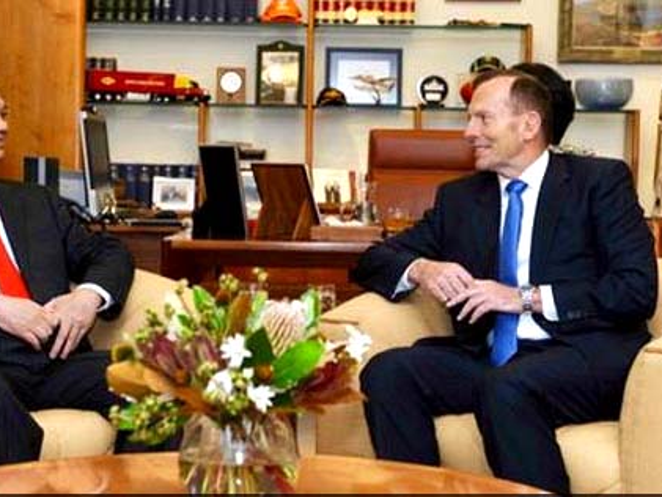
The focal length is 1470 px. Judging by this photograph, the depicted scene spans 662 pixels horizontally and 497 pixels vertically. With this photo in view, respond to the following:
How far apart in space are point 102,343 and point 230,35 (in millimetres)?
3991

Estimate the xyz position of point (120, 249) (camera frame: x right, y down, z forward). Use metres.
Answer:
(-0.54, 0.00, 3.71)

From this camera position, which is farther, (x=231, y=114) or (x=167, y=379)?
(x=231, y=114)

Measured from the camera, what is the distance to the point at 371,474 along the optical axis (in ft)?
8.11

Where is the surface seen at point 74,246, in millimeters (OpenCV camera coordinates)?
(-652, -6, 3705)

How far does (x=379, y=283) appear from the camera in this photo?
12.1ft

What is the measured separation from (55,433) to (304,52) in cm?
447

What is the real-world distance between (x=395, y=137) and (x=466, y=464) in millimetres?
2801

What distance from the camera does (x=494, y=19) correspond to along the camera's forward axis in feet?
24.4

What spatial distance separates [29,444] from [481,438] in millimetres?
997

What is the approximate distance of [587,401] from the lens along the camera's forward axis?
3.27 meters

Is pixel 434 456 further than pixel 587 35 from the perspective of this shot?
No

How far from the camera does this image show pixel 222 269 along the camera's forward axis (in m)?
4.97

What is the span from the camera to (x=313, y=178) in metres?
7.15

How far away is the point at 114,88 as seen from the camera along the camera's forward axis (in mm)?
7200

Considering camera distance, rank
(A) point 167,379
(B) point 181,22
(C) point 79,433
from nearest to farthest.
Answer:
(A) point 167,379
(C) point 79,433
(B) point 181,22

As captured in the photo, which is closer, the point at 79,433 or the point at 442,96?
the point at 79,433

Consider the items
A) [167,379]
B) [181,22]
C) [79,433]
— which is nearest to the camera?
[167,379]

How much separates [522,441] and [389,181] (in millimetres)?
2651

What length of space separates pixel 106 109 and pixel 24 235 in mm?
3879

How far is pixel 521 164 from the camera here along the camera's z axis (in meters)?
3.64

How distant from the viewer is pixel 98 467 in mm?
2456

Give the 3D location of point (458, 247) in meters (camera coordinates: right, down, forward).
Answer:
(0.32, 0.00, 3.67)
